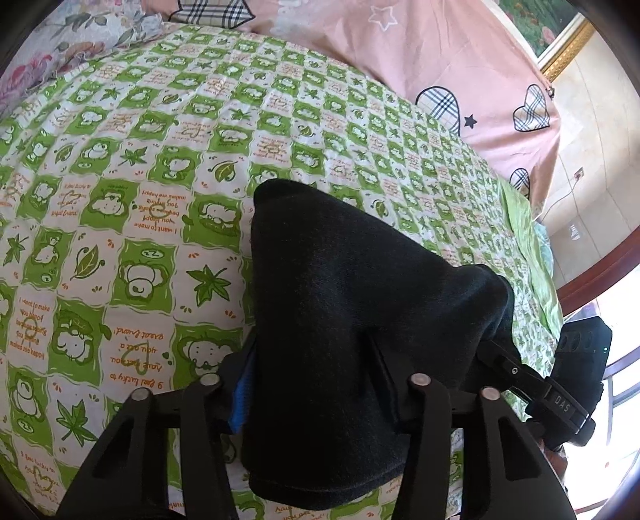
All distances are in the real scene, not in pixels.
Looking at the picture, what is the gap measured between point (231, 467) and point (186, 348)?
0.228ft

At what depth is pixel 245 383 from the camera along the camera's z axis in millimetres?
79

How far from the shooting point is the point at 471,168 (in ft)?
1.535

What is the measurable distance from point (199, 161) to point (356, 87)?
328mm

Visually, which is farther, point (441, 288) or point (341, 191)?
point (341, 191)

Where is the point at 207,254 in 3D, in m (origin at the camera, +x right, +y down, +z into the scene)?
(-0.067, -0.009, 0.145)

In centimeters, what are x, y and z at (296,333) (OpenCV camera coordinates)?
(-0.7, 2.6, 9.6)

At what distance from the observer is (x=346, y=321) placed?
10.6cm

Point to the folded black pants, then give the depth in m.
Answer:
(344, 320), 0.105 m

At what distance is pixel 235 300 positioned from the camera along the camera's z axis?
0.461 ft

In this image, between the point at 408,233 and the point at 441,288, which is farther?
the point at 408,233

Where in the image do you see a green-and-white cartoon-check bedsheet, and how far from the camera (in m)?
(152, 224), 0.134 m

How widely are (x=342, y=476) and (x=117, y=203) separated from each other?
0.200m

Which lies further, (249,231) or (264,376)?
(249,231)

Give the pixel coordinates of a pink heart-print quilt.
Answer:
[432,60]

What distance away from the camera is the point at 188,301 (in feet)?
0.415

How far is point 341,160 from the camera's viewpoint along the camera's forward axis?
0.262m

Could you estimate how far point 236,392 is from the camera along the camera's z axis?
7.0cm

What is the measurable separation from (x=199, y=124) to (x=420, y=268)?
22.5cm

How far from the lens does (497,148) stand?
1.740ft
